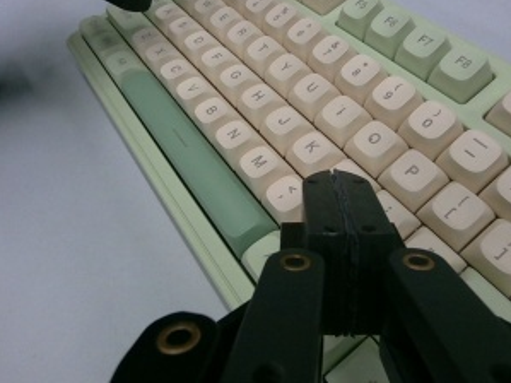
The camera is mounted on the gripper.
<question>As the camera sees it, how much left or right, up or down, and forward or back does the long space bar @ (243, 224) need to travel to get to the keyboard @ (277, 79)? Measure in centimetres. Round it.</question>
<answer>1 cm to the right; 6 cm up; 3 cm forward.</answer>
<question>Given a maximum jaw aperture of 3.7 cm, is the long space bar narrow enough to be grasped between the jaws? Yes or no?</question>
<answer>Yes.</answer>
